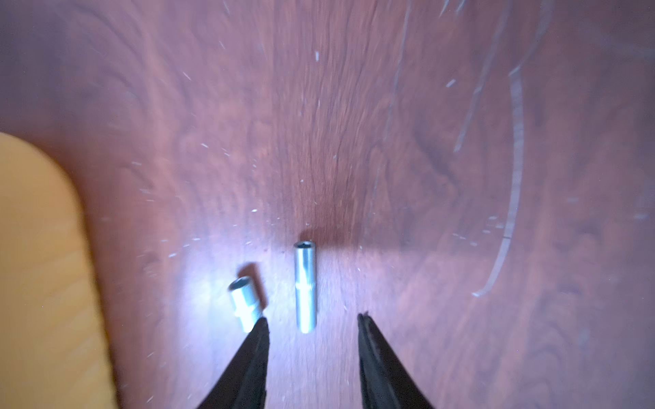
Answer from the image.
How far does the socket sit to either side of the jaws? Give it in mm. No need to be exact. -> left 8
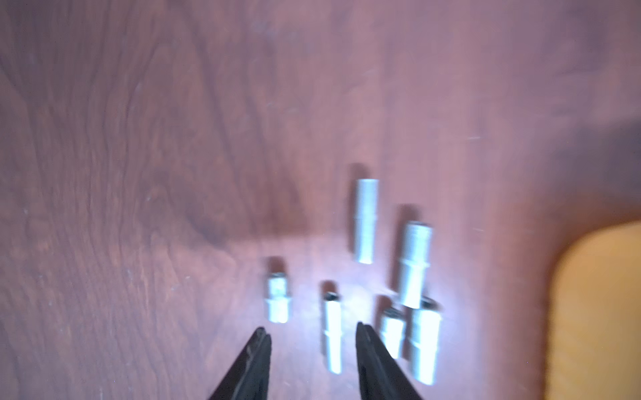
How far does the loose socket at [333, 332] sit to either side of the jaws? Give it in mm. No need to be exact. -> right 10
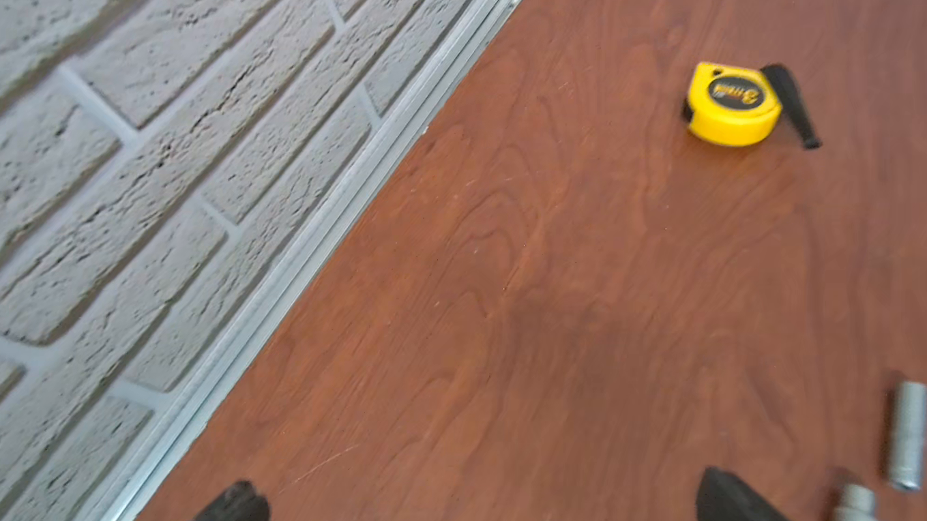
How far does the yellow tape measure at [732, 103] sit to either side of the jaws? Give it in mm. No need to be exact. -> right 162
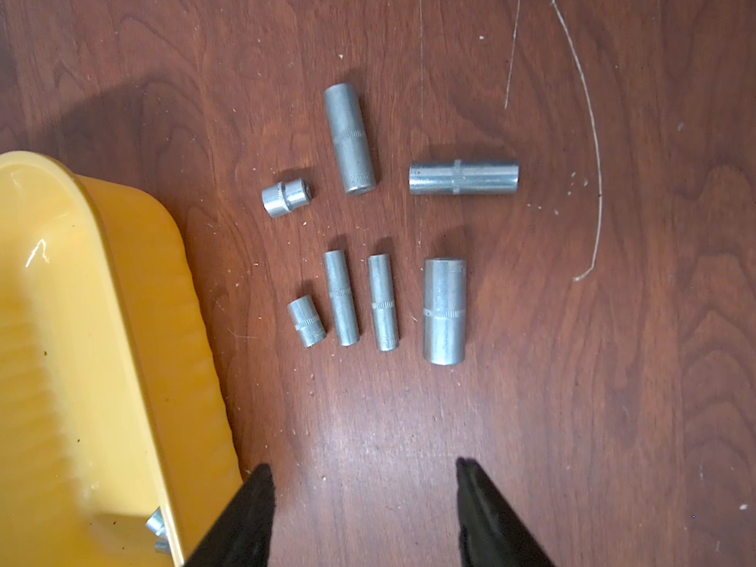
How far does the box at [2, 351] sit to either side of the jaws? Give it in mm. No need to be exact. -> left 248
